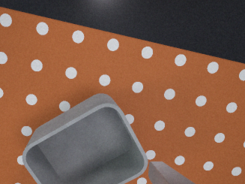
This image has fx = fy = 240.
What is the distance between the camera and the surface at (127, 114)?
41.2 cm

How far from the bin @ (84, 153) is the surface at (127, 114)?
10.3 cm

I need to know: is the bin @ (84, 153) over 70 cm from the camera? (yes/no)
no

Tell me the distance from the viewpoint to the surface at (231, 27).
140.8 cm

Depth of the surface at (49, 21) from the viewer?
36.6 cm

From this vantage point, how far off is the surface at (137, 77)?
40.6 cm

